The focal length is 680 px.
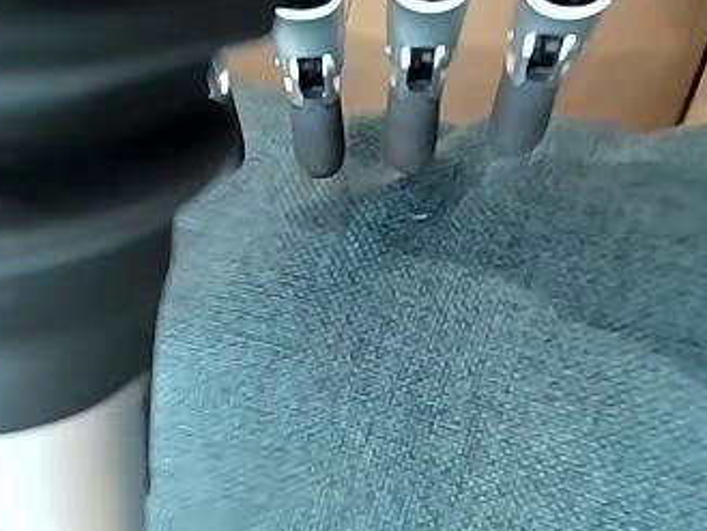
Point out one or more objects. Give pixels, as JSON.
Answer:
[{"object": "cloth", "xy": [527, 465]}]

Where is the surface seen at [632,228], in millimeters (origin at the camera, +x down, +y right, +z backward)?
(-8, 67, -173)

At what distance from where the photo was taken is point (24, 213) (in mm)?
46

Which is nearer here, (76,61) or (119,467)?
(76,61)

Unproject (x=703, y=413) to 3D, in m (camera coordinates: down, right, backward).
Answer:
(0.032, 0.074, -0.153)

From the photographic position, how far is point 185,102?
0.187ft

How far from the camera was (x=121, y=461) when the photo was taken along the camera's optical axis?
2.59 inches

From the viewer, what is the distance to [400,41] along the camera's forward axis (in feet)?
0.51

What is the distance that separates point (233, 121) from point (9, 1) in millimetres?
26

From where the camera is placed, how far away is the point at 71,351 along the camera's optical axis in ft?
0.18

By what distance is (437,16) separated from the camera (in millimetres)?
143

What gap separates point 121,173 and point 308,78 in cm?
11.8

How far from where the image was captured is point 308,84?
165mm

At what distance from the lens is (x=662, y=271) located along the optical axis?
0.547 feet

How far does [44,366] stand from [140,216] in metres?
0.02

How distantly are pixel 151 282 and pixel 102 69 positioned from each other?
19mm
